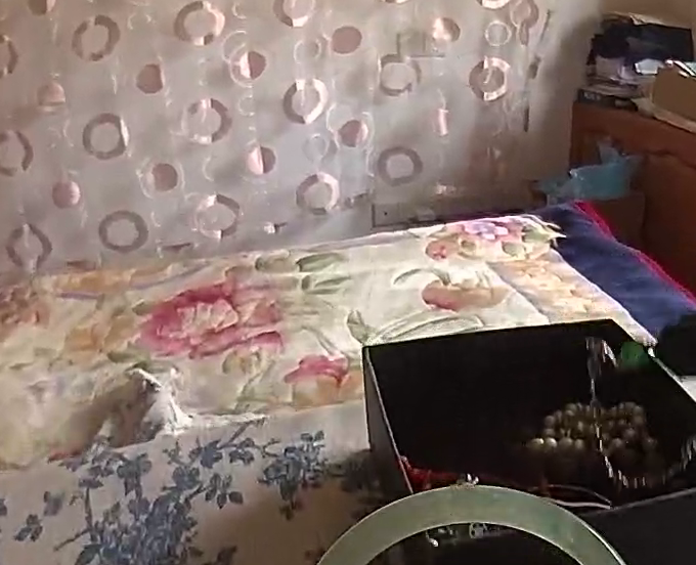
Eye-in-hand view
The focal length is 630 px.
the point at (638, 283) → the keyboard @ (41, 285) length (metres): Not in frame
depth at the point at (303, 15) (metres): 1.91
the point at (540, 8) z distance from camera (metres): 2.02
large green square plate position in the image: Large green square plate not found
